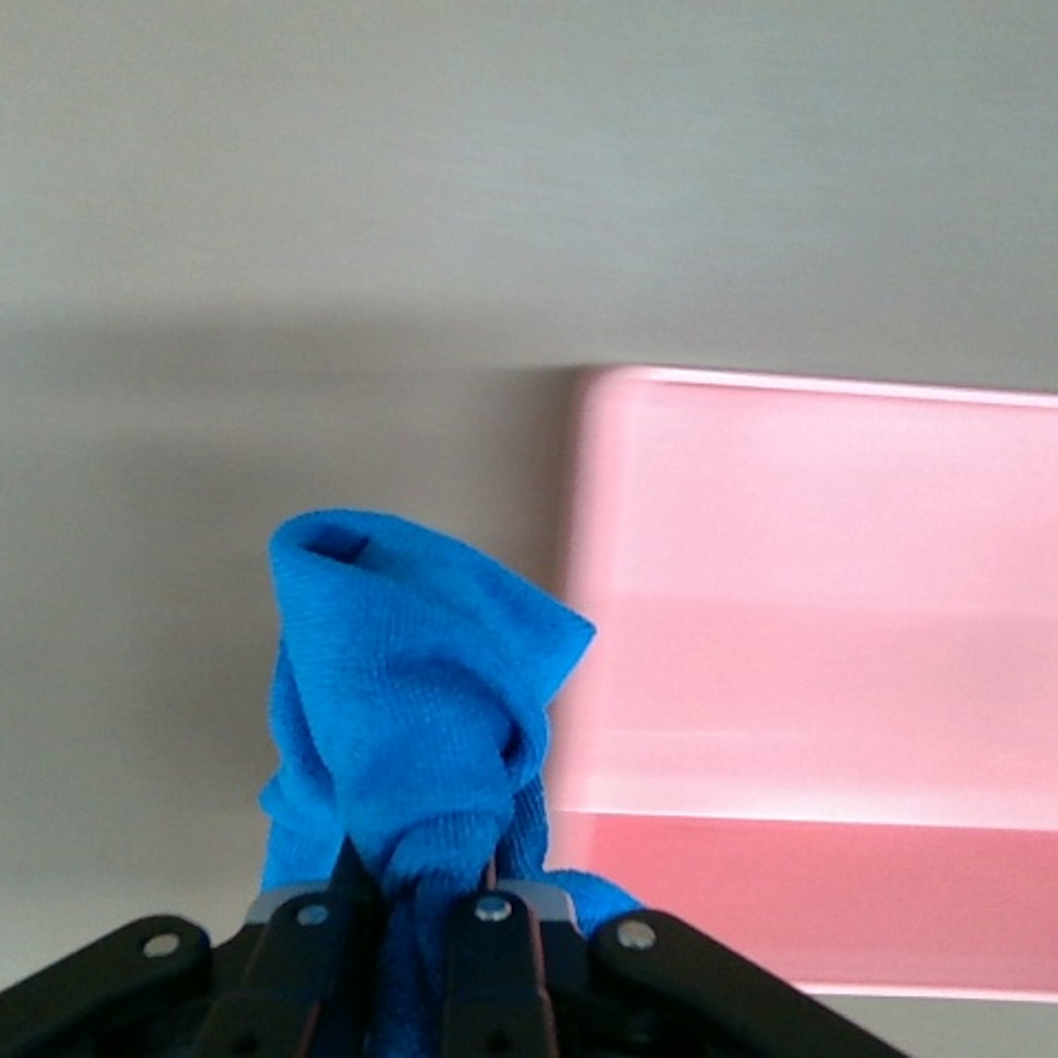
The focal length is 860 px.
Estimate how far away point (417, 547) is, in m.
0.15
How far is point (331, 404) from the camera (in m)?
0.34
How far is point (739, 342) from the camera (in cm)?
34.0
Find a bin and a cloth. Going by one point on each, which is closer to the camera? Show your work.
Bin: at (873, 662), depth ≈ 39.0 cm
Cloth: at (406, 695), depth ≈ 13.1 cm
Depths: 13.1 < 39.0
Answer: cloth
